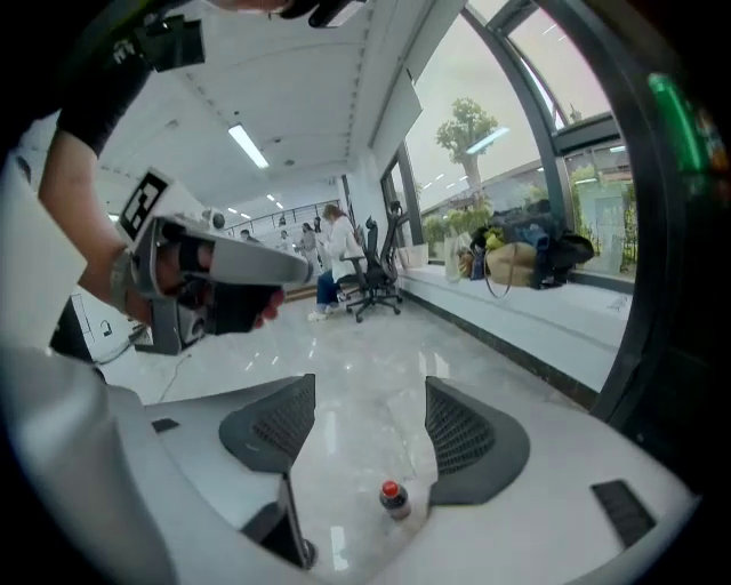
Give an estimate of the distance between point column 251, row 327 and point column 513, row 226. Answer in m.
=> About 0.94 metres, straight-line.
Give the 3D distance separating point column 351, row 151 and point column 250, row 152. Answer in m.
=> roughly 1.97 metres
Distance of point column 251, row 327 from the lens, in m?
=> It's roughly 0.16 metres from the lens.
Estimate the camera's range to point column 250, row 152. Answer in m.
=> 1.85 metres, roughly.
